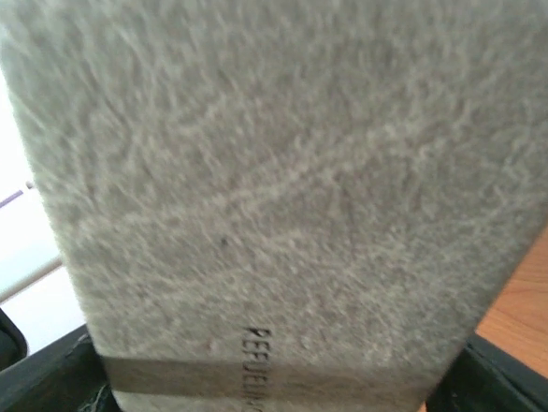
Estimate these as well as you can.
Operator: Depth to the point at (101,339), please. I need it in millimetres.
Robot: 65 millimetres
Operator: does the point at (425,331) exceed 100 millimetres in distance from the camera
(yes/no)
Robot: no
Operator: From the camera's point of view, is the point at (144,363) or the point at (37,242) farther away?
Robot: the point at (37,242)
